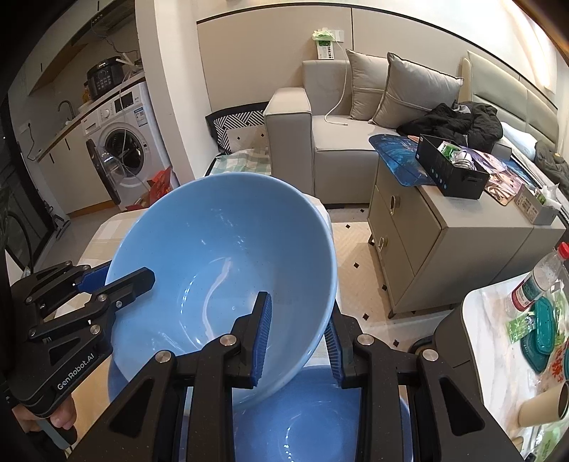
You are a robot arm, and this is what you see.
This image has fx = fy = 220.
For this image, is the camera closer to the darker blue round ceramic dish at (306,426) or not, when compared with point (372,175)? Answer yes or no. Yes.
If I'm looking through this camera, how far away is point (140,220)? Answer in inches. Point (140,220) sits about 5.8 in away.
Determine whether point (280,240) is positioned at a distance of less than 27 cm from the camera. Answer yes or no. Yes.
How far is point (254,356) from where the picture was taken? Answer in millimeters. Looks like 73 mm.
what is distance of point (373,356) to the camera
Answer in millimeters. Somewhere near 67 mm.
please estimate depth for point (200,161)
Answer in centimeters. About 127.1 cm from the camera.
